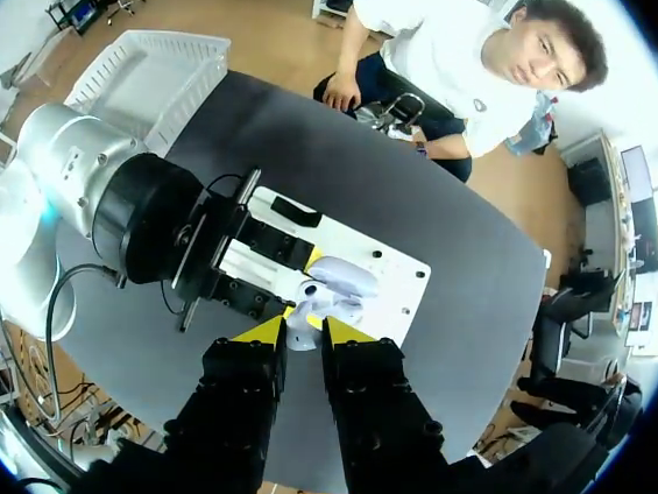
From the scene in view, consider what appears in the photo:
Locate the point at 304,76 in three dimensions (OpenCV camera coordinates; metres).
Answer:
(-0.130, -1.009, 1.205)

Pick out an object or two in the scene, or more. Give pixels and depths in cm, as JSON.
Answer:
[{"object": "open case", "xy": [334, 282], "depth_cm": 15.6}]

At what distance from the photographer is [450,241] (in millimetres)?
395

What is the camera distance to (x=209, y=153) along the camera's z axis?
0.338 metres

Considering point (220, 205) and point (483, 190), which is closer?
point (220, 205)

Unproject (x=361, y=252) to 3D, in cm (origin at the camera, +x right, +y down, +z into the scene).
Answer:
(4.7, 0.8, 35.7)

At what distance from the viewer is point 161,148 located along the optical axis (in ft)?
0.989

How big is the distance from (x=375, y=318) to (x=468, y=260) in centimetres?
20.7

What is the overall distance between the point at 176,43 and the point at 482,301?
78.7cm

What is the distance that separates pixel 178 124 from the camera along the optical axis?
0.309m

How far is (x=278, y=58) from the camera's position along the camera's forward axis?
1188 mm

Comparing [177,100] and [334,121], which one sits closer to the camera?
[177,100]

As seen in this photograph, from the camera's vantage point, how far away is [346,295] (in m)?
0.161

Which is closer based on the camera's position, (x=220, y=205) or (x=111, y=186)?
(x=111, y=186)

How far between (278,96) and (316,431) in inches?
22.72

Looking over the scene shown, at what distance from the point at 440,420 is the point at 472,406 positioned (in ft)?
0.277

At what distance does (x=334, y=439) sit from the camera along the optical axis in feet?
1.070

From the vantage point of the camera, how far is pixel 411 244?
38.0 centimetres
